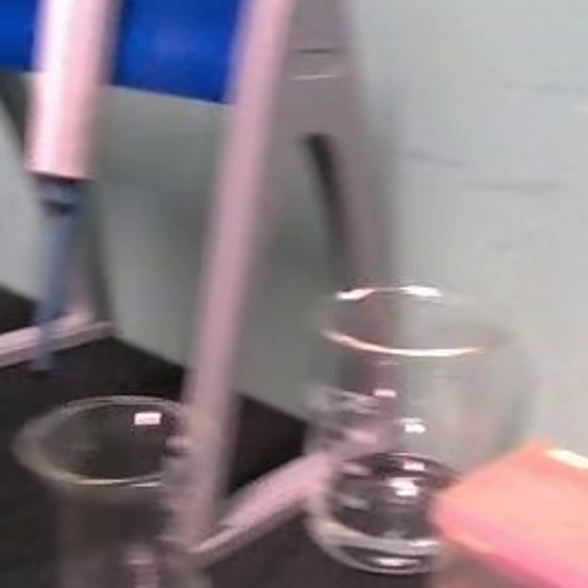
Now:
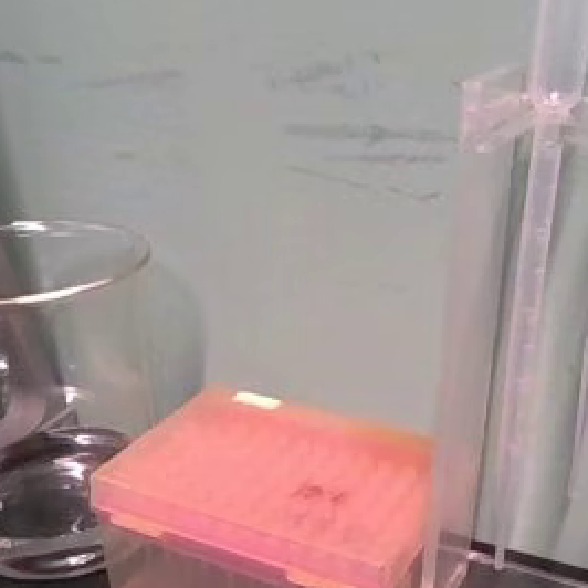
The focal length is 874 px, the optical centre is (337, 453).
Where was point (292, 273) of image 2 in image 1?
out of view
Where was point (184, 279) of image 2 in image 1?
[528, 349]
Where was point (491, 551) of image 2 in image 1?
out of view
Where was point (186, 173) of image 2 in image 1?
[550, 265]
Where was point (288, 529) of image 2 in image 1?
out of view
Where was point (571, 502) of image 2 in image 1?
out of view
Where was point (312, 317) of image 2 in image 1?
out of view
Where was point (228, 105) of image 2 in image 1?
out of view
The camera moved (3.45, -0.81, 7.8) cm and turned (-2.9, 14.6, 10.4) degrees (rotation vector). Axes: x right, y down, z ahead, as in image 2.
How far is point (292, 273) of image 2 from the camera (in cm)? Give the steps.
Match in image 1: out of view, so can't triangulate
Depth by eye ≈ 34.4 cm
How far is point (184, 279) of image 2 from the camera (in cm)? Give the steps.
Match in image 1: (528, 349)
Lens distortion: small
Corrected for the turn = (528, 349) rotated by (2.9, -14.6, -10.4) degrees = (279, 294)
Shift in x = 279 - 184 = 95 px
Pixels from centre = 279 - 337 = -58 px
Depth = (focal length × move right - pixels from centre × move ahead) / shift = (874 × 3.45 - (-58) × 7.8) / 95 = (3015.3 - (-452.4)) / 95 = 3467.7 / 95 = 36.5 cm
